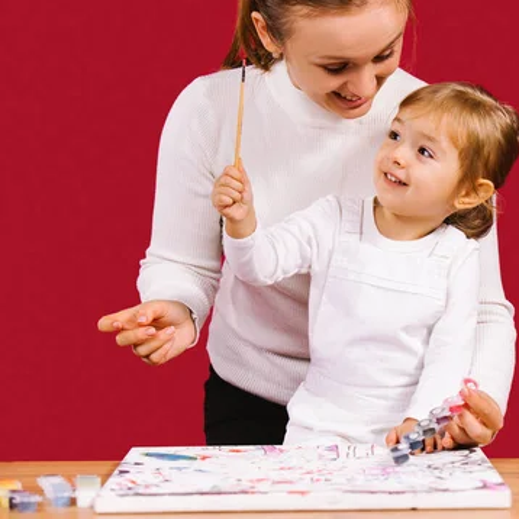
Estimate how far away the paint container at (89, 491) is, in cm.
360.1
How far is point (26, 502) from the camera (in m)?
3.589
